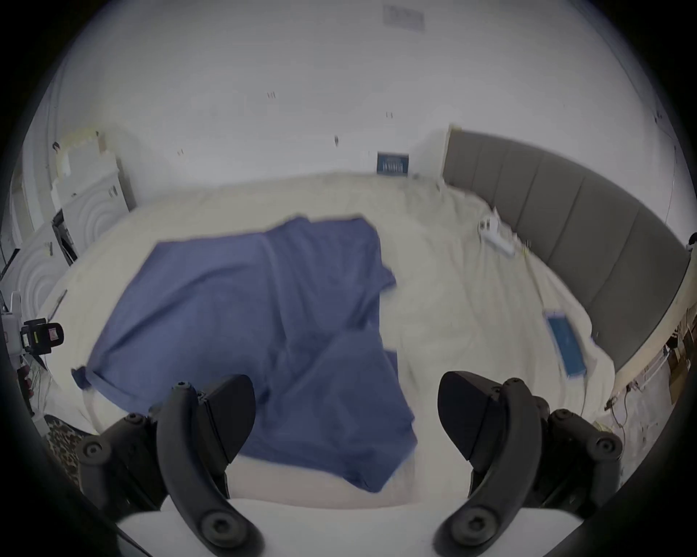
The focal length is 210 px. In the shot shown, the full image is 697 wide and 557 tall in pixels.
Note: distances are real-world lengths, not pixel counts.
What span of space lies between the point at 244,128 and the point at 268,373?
3.938 ft

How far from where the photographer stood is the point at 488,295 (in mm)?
346

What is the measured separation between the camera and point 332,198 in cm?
65.1

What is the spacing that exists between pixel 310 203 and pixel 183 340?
1.706 ft

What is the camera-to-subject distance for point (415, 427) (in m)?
0.199

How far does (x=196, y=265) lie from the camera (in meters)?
0.390

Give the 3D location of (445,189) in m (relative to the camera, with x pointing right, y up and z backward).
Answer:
(0.402, 0.372, -0.747)

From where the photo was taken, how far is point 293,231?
0.454 m

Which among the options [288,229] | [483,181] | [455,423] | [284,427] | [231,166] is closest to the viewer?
[455,423]

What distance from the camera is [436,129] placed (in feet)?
2.889

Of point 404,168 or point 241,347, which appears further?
point 404,168

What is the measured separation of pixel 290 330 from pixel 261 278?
0.135 meters

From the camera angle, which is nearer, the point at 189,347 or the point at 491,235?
the point at 189,347

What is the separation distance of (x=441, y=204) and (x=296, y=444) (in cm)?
73.9

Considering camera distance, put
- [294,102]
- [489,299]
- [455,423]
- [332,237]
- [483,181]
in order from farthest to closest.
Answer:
1. [294,102]
2. [483,181]
3. [332,237]
4. [489,299]
5. [455,423]

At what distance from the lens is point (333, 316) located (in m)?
0.318

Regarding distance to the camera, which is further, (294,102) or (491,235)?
(294,102)

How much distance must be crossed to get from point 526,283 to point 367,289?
38.3 centimetres

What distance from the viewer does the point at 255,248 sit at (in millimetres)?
437

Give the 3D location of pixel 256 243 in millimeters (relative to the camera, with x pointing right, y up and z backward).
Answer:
(-220, 85, -453)

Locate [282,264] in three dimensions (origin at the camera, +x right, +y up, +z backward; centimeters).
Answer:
(-13.1, 2.9, -39.4)

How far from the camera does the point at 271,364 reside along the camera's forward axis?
0.830 ft

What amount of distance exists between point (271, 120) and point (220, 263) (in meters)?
0.916
